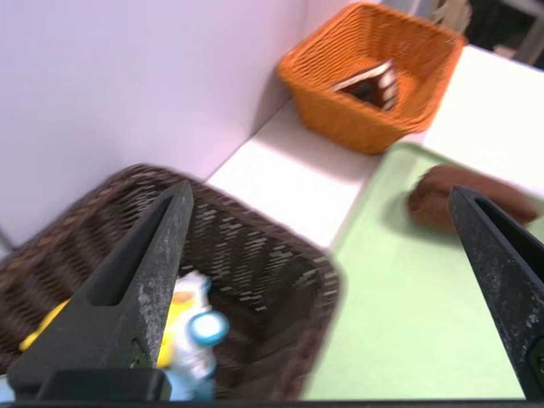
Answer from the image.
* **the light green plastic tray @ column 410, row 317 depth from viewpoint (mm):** 348
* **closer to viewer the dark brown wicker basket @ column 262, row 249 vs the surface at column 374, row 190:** dark brown wicker basket @ column 262, row 249
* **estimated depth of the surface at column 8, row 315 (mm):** 241
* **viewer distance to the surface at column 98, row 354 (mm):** 66
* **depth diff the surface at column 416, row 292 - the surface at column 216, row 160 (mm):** -82
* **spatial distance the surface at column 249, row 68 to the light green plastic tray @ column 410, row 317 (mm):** 314
